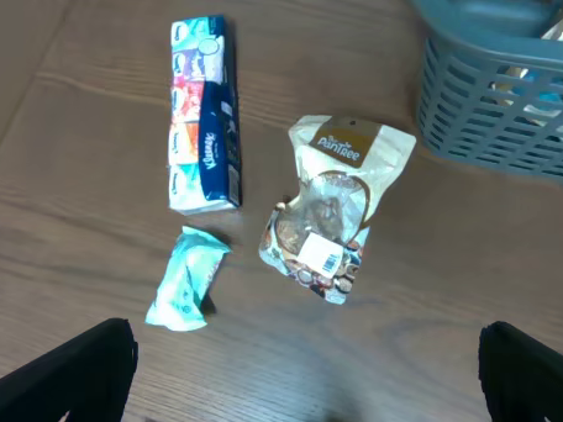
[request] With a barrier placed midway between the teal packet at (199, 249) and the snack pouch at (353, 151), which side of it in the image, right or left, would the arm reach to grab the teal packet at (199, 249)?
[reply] left
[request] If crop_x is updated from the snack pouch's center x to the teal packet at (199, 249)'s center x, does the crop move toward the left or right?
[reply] left
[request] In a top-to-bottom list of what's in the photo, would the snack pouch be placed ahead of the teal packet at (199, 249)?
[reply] yes
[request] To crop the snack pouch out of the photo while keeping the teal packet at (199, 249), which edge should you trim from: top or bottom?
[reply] top
